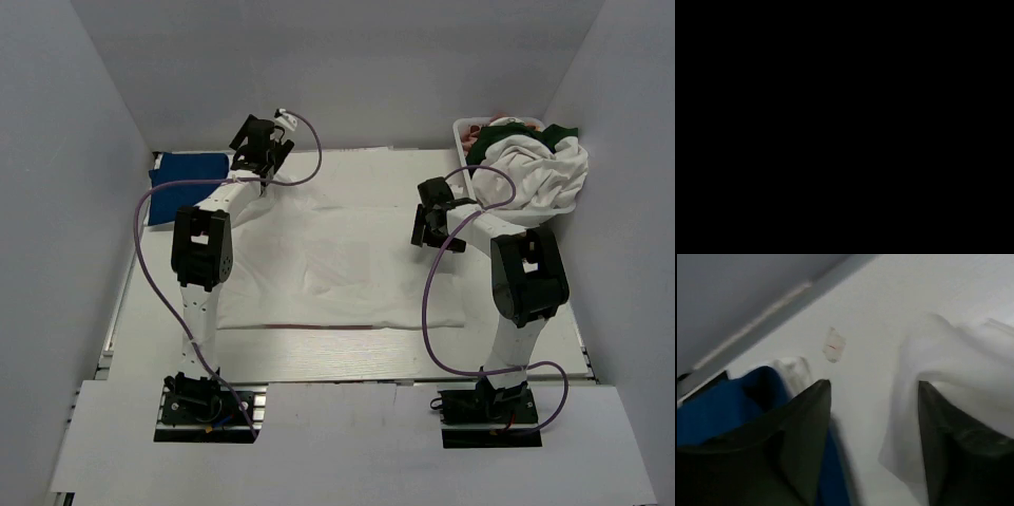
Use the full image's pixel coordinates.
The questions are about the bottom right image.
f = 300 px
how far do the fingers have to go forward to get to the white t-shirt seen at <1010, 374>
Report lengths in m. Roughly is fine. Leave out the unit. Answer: 0.04
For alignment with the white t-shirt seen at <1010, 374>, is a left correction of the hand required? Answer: Nope
